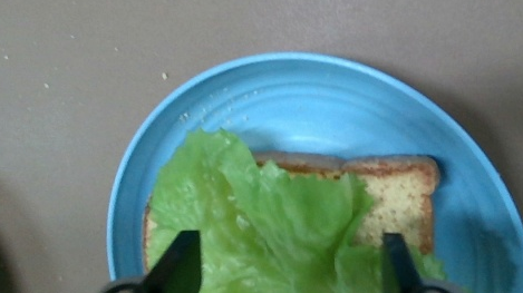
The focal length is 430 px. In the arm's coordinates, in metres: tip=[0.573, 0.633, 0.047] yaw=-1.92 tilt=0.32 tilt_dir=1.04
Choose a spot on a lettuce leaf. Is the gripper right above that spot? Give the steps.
Lettuce leaf: pixel (270, 266)
Going straight down, the gripper lands at: (302, 243)
Gap right in the image ~ -0.014 m
Gap up in the image ~ -0.011 m
Image right, in the arm's axes = (cos(yaw), sin(yaw)) = (cos(-1.92), sin(-1.92)) = (-0.342, -0.940)
Image up, in the arm's axes = (-sin(yaw), cos(yaw)) = (0.940, -0.342)
Move = gap right * image right + gap up * image up = -0.014 * (-0.342, -0.940) + (-0.011) * (0.940, -0.342) = (-0.006, 0.017) m
Target = tip + move = (0.573, 0.633) + (-0.006, 0.017) = (0.567, 0.650) m
Length of the move = sqrt((-0.006)**2 + 0.017**2) = 0.018 m
Lined up (within 0.02 m)? 0.018 < 0.02, so yes
